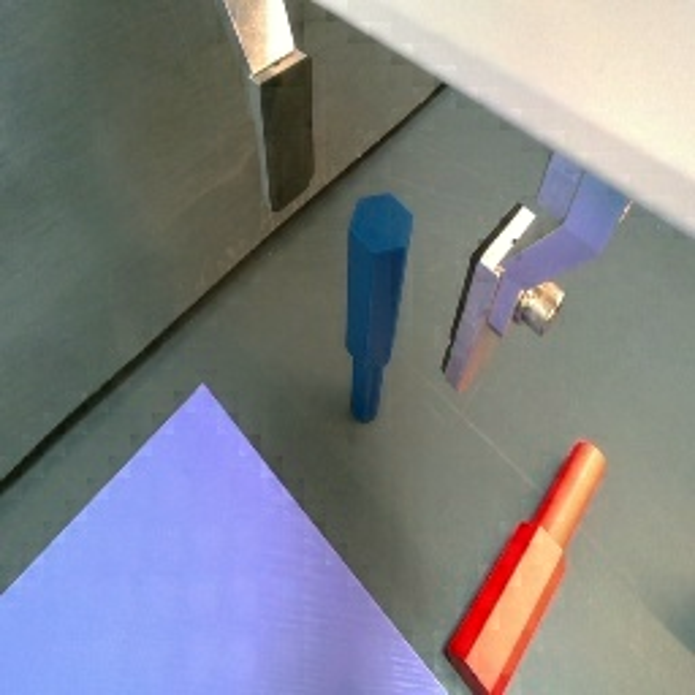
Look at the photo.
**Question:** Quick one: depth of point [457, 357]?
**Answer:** 4.9 inches

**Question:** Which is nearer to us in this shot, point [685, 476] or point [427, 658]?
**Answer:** point [427, 658]

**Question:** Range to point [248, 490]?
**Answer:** 6.0 inches

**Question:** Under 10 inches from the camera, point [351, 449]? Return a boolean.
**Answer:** true

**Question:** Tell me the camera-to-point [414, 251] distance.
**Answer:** 10.9 inches

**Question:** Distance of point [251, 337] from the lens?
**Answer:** 9.7 inches

